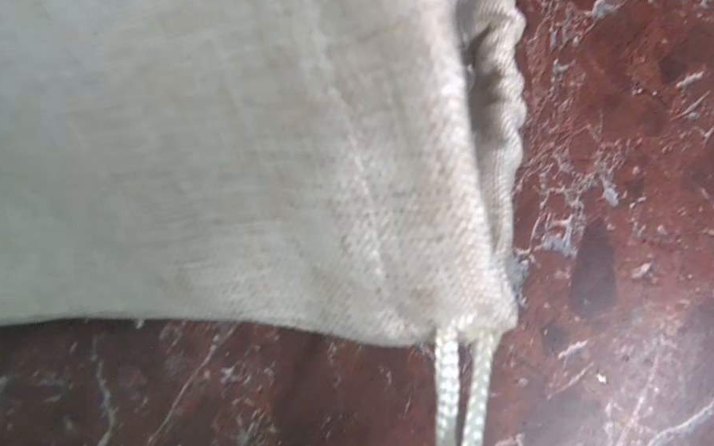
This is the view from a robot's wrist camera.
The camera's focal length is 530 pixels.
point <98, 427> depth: 174mm.
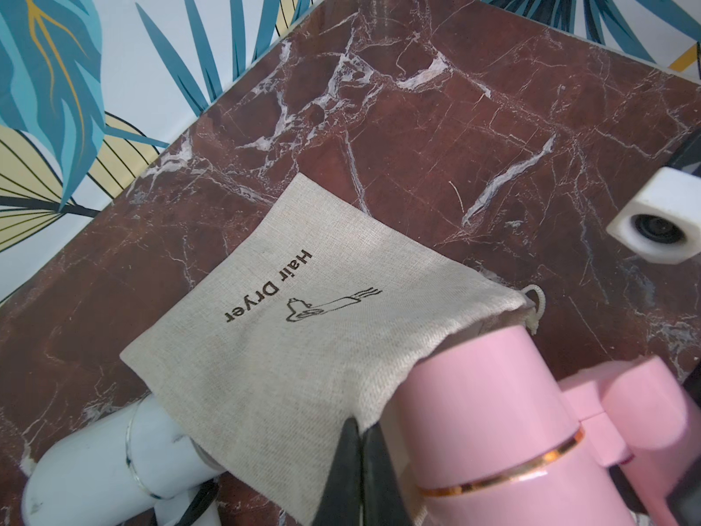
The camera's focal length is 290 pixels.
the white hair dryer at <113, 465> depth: 185mm.
